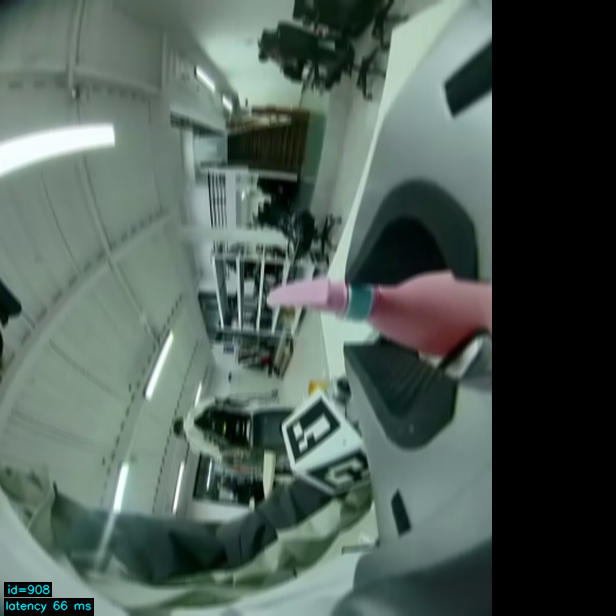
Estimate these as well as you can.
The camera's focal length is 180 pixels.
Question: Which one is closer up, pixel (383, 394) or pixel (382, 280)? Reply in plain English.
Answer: It looks like pixel (383, 394) is nearer.

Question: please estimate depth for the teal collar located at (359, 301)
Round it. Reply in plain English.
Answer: The depth is 8 cm.

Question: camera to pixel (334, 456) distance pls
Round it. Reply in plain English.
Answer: 10 cm from the camera.

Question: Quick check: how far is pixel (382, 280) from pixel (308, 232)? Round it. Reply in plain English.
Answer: 255 cm or so.

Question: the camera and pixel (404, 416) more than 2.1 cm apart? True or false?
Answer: true

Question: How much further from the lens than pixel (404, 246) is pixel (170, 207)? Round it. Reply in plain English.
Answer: 283 cm behind.

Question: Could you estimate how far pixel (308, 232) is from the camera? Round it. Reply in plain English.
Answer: Roughly 227 cm.

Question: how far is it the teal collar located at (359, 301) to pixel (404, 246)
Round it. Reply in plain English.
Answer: 4 cm

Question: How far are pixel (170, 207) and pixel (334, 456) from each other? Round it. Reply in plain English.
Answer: approx 367 cm

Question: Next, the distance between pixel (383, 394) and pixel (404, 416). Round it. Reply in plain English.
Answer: 1 cm

